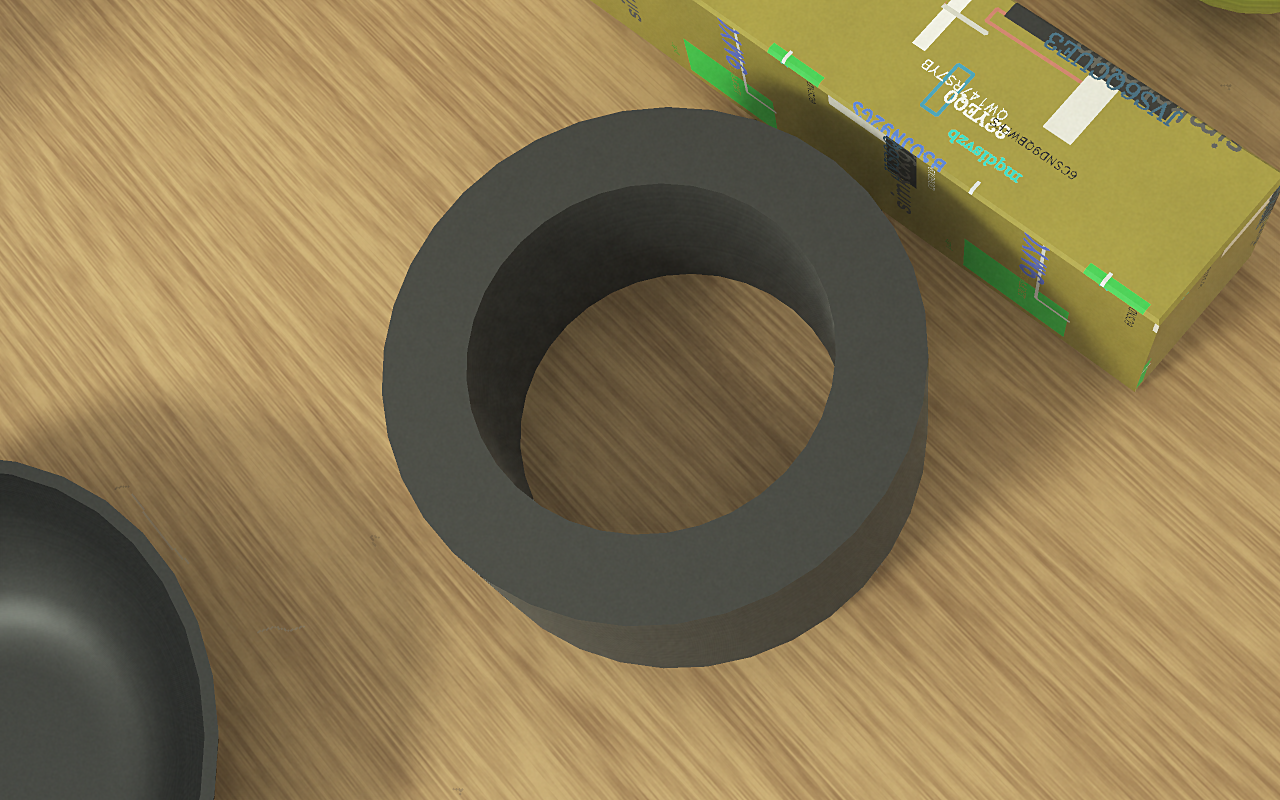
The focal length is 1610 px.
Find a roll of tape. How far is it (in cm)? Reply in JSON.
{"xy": [604, 241], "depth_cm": 36.1}
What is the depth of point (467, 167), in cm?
40.4
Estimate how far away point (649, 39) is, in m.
0.40
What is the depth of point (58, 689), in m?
0.37
